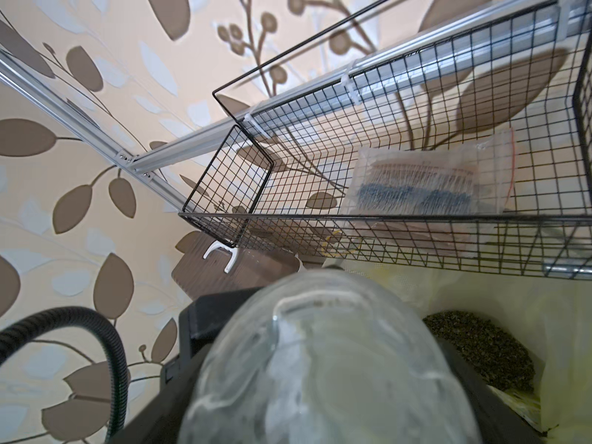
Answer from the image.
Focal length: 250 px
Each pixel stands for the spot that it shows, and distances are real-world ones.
the spot at 218,278–the spot at 182,38 distance ... 0.421 m
depth at the spot at 443,188 ... 0.205 m
farther of the spot at 182,38 and the spot at 381,183 ... the spot at 182,38
more distant: the spot at 189,363 or the spot at 557,28 ... the spot at 557,28
farther from camera (the spot at 376,121 vs the spot at 218,278) ... the spot at 218,278
estimated 3D distance, the spot at 557,28 to the spot at 376,121 ... 0.170 m
